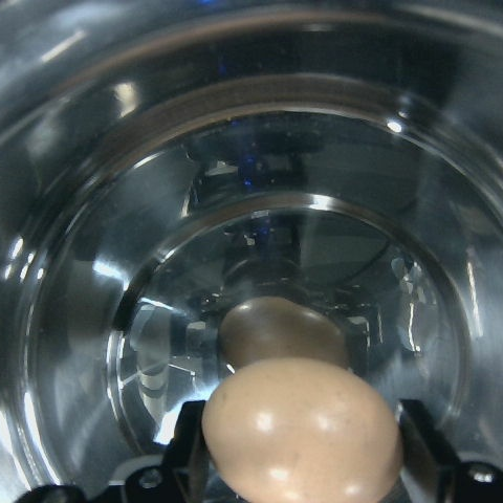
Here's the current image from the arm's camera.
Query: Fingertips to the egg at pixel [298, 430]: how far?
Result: About 4.3 cm.
